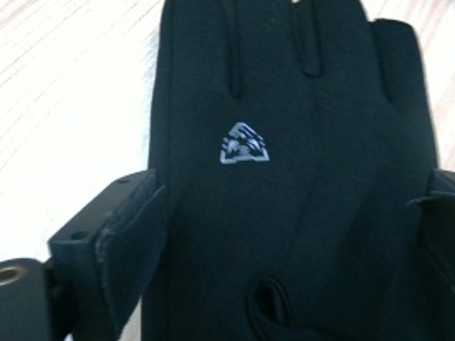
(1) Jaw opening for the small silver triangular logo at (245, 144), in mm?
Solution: about 15 millimeters
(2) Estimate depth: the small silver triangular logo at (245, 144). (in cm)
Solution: about 13 centimeters
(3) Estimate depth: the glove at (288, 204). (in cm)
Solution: about 12 centimeters
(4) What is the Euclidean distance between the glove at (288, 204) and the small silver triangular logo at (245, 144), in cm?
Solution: about 3 centimeters
